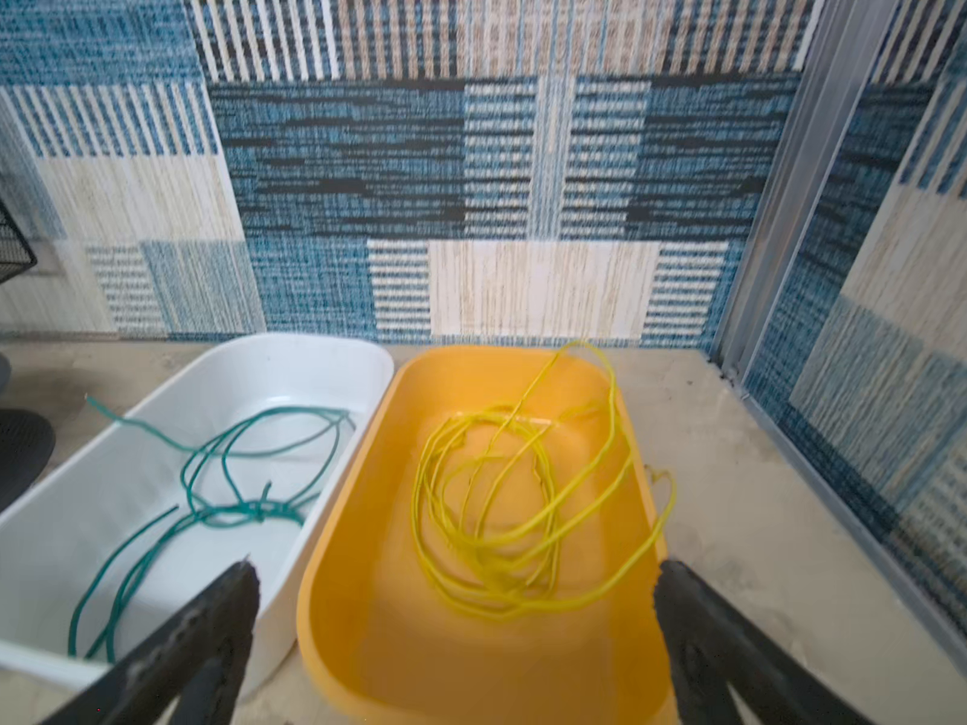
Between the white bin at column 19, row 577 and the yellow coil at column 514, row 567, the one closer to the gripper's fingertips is the yellow coil.
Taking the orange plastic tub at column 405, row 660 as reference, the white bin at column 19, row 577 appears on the left side in the photo.
